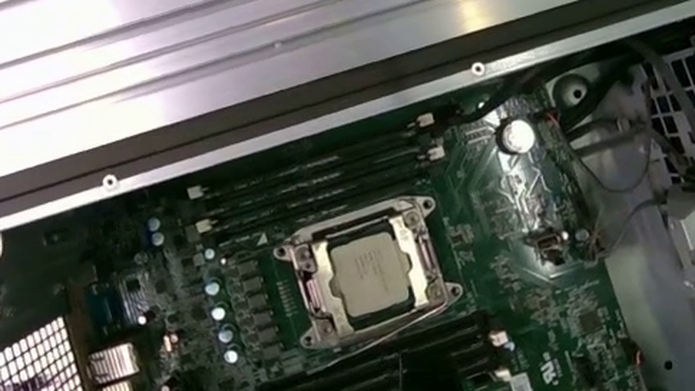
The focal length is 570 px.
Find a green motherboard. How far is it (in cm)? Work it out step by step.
Location: (194, 271)
Edges: (81, 314), (603, 265)
Size in pixels = √((603 − 81)² + (314 − 265)²) = 524 px
Actual size ≈ 31.6 cm
Depth = focal length × actual size ÷ size in pixels = 570 × 31.6 ÷ 524 = 34.4 cm
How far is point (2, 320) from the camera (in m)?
0.216
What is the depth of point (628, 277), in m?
0.364
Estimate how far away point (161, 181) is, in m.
0.201
